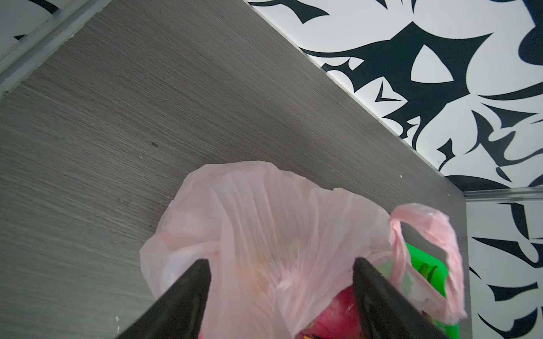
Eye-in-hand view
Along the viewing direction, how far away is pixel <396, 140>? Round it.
~57 centimeters
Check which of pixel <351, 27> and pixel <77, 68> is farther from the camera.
pixel <351, 27>
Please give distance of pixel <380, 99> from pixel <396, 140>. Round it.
~13 centimeters
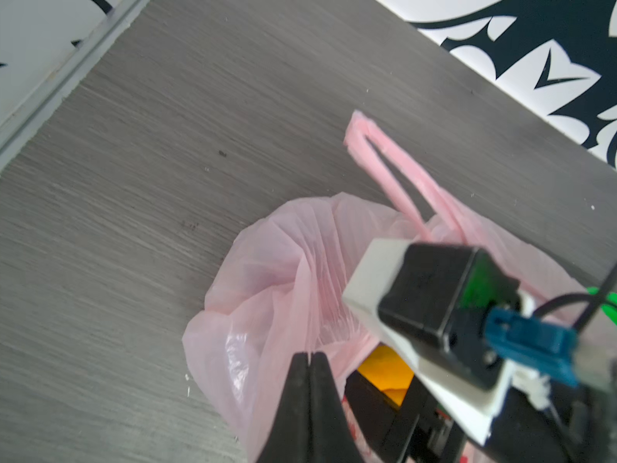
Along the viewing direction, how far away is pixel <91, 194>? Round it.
~23 centimeters
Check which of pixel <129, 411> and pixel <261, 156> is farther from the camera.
pixel <261, 156>
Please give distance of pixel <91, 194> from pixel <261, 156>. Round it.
~16 centimeters
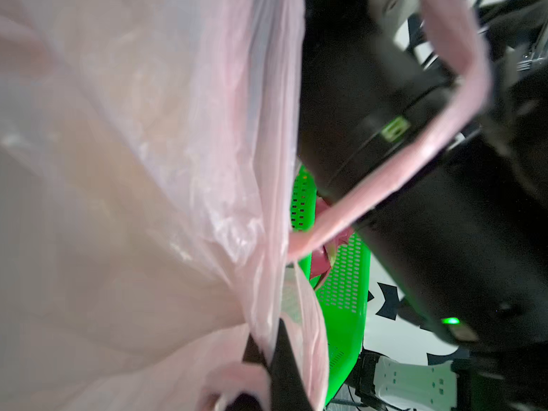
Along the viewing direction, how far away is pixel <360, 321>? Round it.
~44 centimeters
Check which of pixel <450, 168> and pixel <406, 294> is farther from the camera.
pixel <406, 294>
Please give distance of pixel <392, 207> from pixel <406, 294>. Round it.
~4 centimeters
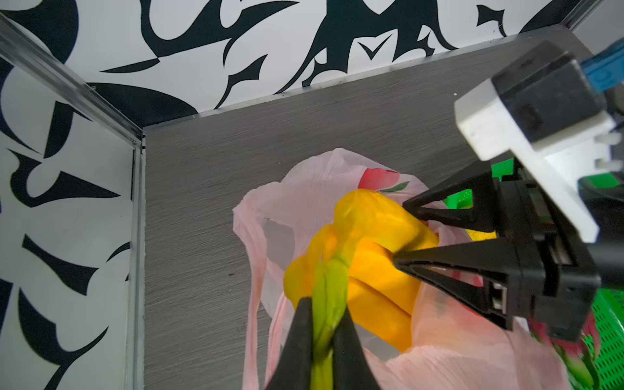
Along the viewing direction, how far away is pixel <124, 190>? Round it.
~47 centimeters
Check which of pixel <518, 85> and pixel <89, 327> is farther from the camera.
pixel <89, 327>
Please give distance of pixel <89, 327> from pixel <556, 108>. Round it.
~58 centimeters
